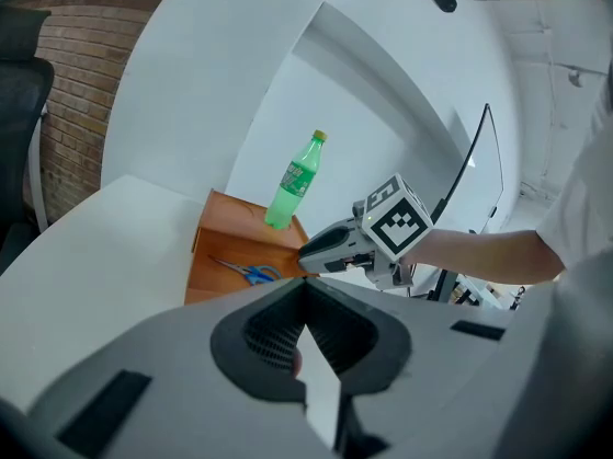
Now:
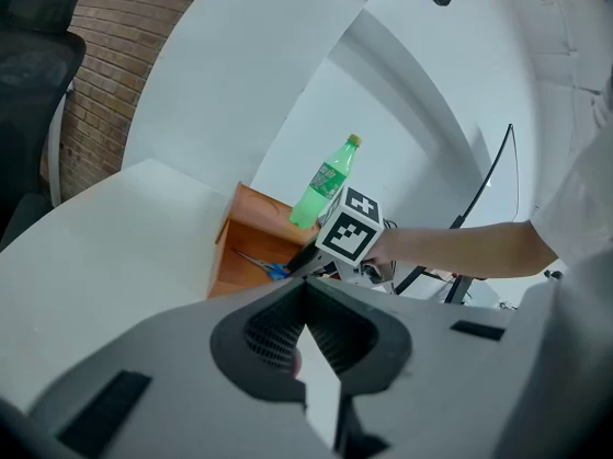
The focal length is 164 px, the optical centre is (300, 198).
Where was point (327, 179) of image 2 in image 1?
[295, 177]
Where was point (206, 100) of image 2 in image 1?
[172, 110]
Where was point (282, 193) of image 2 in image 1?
[261, 194]
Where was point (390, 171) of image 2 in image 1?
[368, 161]
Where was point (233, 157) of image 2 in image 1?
[204, 164]
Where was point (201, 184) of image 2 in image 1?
[176, 195]
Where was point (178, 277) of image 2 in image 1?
[156, 288]
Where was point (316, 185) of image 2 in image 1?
[285, 185]
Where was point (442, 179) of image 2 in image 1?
[422, 164]
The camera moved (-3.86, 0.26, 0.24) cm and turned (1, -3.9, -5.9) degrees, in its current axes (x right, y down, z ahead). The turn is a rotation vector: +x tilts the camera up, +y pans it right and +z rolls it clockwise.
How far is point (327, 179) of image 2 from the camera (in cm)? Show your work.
Same point in image 1: (295, 177)
Lens distortion: small
Without the rotation = (295, 177) rotated by (-1, 3.9, 5.9) degrees = (308, 180)
Disparity in x = 308 - 327 = -19 px
Pixels from centre = 308 - 300 = 8 px
Depth = (focal length * move right - pixels from centre * move ahead) / disparity = (164 * (-3.86) - 8 * 0.24) / (-19) = (-633.04 - 1.92) / (-19) = -634.96 / (-19) = 33.4 cm
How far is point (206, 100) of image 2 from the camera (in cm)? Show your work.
Same point in image 1: (172, 110)
Lens distortion: too large to triangulate
Estimated depth ≈ 35.2 cm
